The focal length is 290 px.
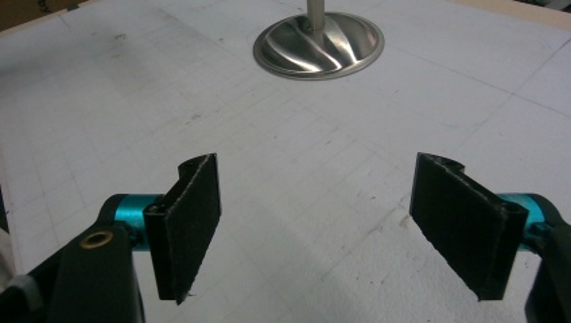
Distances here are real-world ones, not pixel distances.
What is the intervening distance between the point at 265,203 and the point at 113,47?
340 millimetres

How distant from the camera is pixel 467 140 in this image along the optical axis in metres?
0.22

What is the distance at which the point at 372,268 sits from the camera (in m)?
0.17

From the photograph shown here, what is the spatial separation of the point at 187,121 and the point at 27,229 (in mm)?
145

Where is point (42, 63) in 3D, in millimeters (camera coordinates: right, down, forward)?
(-321, -129, 385)

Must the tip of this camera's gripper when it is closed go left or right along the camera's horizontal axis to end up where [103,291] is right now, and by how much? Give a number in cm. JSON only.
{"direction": "left", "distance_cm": 4.0}

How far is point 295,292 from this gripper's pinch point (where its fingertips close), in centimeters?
8.5

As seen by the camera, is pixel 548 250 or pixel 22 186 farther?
pixel 22 186

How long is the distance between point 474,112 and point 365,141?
0.10m

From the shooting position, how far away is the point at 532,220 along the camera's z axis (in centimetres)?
6.8

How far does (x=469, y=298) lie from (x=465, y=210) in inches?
4.25

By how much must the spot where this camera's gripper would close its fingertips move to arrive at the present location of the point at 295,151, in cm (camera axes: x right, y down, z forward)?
(0.0, -1.4, 12.1)

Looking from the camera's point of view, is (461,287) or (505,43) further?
(505,43)

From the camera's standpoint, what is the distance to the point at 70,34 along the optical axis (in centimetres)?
43.6

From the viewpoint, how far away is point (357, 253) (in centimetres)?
17.5

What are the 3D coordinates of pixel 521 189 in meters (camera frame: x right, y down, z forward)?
(0.154, 0.018, 0.189)

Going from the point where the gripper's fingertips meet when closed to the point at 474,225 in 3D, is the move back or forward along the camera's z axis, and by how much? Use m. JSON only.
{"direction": "back", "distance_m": 0.039}

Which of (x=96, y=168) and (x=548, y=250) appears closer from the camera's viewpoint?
(x=548, y=250)

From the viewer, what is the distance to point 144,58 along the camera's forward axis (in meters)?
0.36

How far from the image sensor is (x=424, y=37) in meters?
0.32

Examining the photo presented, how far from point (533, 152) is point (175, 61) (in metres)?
0.36

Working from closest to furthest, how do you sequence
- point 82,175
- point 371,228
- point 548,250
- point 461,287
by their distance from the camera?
point 548,250
point 461,287
point 371,228
point 82,175

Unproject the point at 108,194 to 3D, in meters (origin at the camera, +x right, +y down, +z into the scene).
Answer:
(-0.138, 0.026, 0.228)

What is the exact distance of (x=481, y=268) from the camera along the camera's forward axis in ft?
0.23

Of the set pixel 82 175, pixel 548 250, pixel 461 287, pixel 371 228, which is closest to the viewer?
pixel 548 250

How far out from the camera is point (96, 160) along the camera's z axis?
0.25 metres

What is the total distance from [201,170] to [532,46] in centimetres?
35.2
